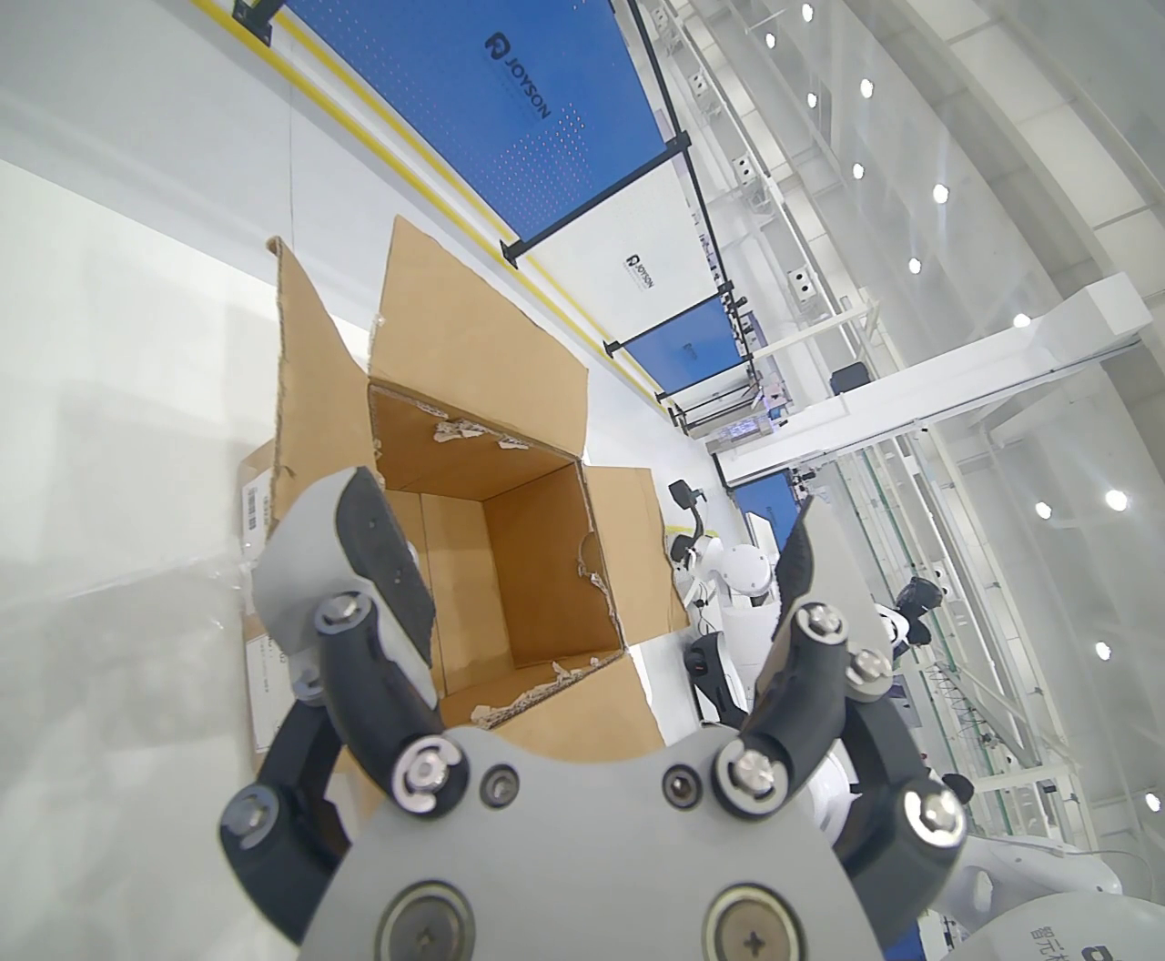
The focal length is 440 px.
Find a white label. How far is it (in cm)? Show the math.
Location: (257, 495)
Edge pixels: (253, 560), (256, 477)
Span in the image = √((256 − 253)² + (560 − 477)²) = 83 px
True span ≈ 6.7 cm
Depth = focal length × true span / span in the image = 440 × 6.7 / 83 = 35.5 cm
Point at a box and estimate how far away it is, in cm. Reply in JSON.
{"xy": [543, 565], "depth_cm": 55.0}
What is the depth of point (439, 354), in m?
0.339
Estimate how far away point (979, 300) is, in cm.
562.2
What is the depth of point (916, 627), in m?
2.448
